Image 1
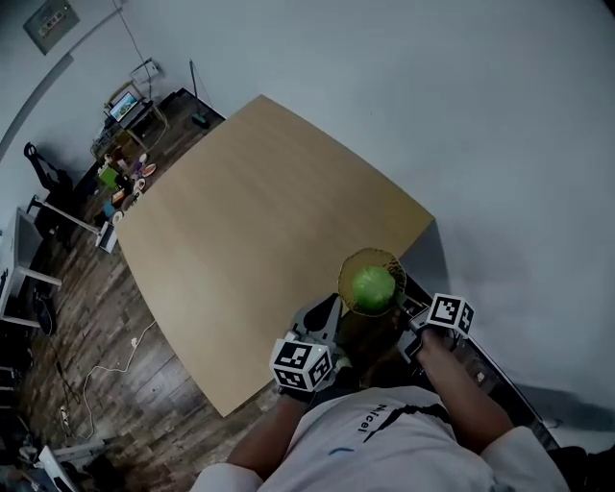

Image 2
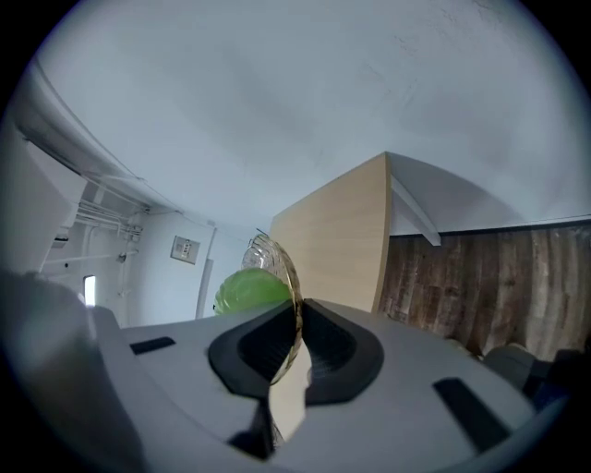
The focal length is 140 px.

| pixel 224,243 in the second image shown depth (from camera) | 109.6 inches |
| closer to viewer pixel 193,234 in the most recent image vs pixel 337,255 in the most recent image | Pixel 337,255 in the most recent image |
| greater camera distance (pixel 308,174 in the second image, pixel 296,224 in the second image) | Pixel 296,224 in the second image |
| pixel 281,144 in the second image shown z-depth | 14.5 inches |
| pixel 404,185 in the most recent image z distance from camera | 15.0 inches |
